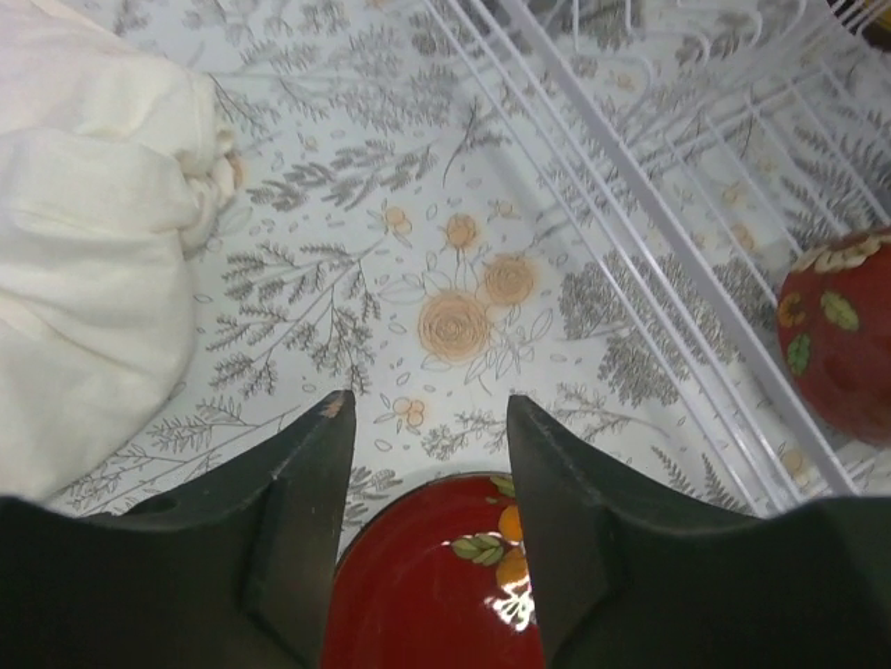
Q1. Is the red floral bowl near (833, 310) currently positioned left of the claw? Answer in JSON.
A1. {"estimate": false}

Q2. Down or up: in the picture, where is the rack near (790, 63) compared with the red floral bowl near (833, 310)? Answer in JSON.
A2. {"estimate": "up"}

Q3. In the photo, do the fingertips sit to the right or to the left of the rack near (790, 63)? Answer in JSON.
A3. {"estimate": "left"}

